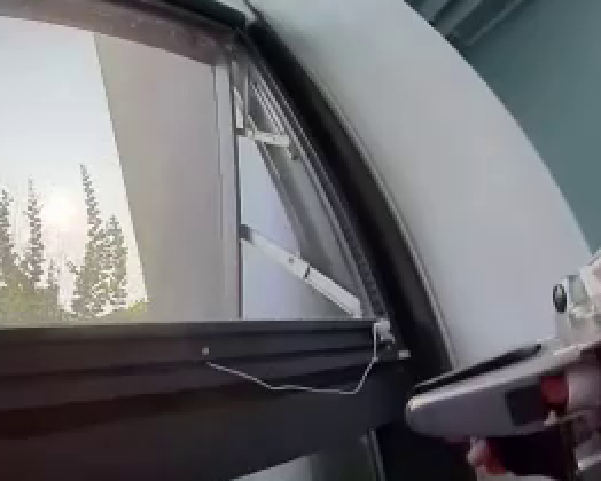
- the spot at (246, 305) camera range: 28.7 inches
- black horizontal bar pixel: (65, 367)
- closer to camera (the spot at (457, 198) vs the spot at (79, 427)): The spot at (79, 427)
